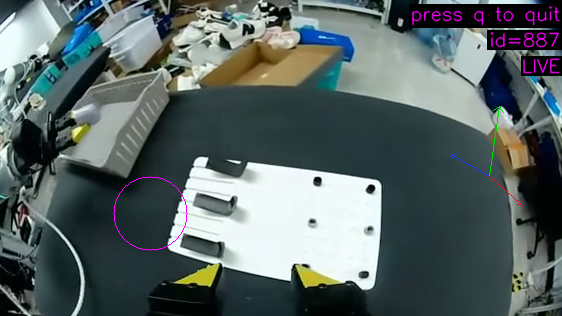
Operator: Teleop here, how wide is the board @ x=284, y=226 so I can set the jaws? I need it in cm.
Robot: 16.0
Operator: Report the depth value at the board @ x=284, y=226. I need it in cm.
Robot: 28.0
